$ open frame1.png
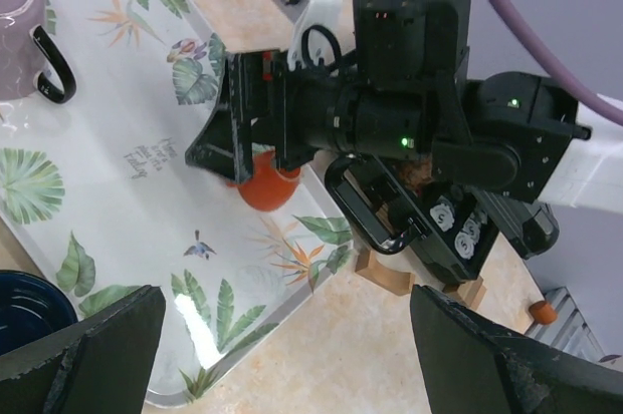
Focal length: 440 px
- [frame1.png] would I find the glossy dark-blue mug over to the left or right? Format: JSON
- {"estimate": "left"}
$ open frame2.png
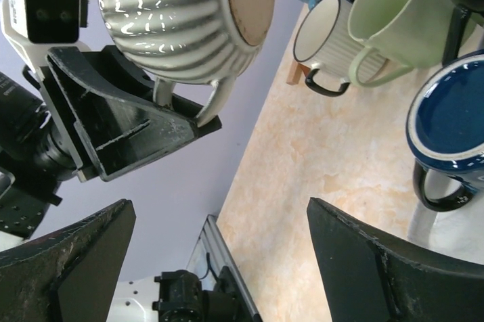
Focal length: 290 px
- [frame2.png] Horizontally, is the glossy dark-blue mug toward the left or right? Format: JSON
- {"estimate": "right"}
